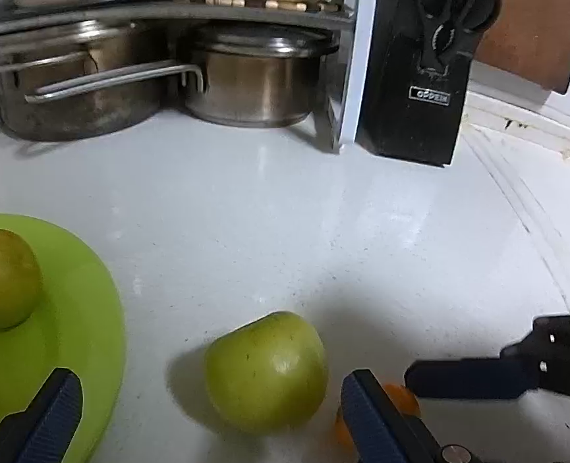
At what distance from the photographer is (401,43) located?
32.4 centimetres

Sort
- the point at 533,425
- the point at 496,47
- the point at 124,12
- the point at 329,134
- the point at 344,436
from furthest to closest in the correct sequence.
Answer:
the point at 496,47 → the point at 329,134 → the point at 124,12 → the point at 533,425 → the point at 344,436

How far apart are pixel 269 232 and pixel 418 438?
7.61 inches

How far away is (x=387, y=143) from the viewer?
37.3 cm

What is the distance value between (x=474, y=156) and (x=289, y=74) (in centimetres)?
23.0

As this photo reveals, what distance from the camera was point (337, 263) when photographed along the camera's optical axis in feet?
0.811

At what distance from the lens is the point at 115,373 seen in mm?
144

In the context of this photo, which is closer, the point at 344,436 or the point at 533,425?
the point at 344,436

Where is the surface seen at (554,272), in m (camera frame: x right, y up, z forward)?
(0.223, -0.027, 0.276)

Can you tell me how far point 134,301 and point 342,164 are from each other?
22.5cm

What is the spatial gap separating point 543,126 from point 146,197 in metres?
0.573

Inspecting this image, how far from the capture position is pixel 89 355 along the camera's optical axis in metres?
0.151

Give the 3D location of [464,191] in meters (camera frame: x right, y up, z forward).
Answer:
(0.169, 0.039, 0.352)

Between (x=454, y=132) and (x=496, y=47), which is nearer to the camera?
(x=454, y=132)

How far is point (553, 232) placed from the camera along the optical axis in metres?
0.326

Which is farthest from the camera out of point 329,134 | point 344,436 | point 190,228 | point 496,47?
point 496,47

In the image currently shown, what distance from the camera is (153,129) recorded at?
1.231 ft

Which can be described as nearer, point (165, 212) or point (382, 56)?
point (165, 212)

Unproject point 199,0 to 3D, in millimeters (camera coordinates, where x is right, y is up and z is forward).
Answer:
(-63, 196, 295)

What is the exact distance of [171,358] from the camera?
176 mm

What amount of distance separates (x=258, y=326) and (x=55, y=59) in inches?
11.26

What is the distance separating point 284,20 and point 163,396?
10.97 inches

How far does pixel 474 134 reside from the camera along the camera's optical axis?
0.493m
